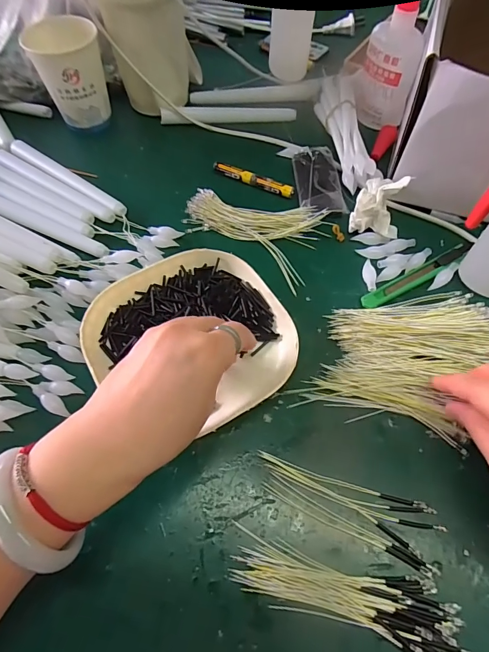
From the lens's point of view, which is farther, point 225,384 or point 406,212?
point 406,212

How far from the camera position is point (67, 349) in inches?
11.50

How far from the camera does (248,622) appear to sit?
0.213m

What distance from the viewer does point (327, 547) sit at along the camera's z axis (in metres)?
0.230

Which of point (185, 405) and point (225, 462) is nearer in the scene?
point (185, 405)

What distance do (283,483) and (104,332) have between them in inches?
6.68

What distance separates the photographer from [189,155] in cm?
41.0

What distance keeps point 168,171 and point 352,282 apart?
0.220m

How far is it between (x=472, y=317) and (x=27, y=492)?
307mm

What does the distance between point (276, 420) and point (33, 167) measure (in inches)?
13.49

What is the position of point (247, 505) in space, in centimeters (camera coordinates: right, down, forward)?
(0.2, 11.3, 24.2)

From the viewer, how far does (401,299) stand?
1.040ft

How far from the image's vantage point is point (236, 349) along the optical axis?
0.224m

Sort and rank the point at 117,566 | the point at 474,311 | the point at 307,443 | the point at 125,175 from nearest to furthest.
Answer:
the point at 117,566 < the point at 307,443 < the point at 474,311 < the point at 125,175

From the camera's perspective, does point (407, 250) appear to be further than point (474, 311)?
Yes

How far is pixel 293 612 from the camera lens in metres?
0.214

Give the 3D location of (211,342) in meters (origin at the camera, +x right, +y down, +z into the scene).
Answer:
(-0.018, 0.009, 0.206)

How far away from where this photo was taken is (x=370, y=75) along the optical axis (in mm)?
390

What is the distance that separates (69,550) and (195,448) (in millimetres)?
90

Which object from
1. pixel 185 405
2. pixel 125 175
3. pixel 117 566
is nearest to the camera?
pixel 185 405

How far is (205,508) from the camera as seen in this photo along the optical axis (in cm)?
24.1

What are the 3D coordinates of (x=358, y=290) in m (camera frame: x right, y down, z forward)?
(0.095, -0.029, 0.320)

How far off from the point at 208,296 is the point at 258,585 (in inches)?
7.67
